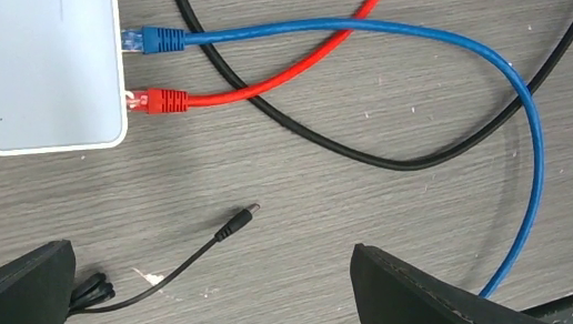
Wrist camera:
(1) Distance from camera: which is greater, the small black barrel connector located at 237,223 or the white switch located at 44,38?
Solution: the small black barrel connector
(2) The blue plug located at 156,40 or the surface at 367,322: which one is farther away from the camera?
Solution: the blue plug located at 156,40
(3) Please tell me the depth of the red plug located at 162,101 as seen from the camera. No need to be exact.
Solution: 25 centimeters
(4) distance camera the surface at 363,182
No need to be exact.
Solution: 32 centimeters
